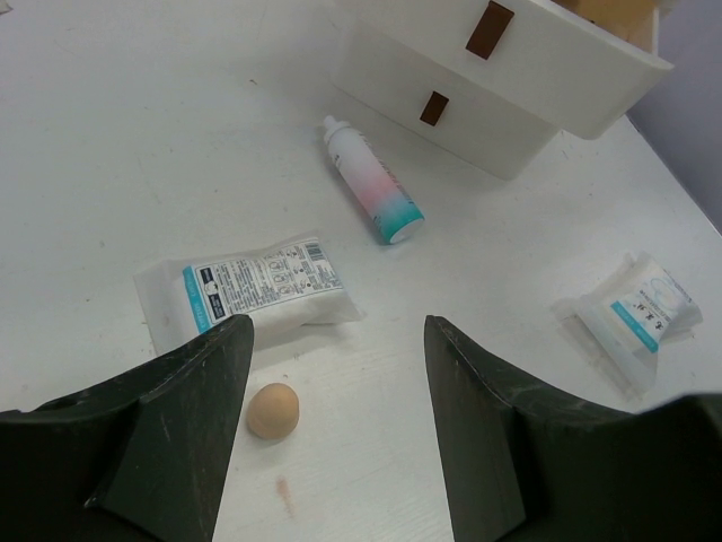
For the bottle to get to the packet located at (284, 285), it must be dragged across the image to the left.
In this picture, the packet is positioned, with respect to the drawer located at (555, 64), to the left.
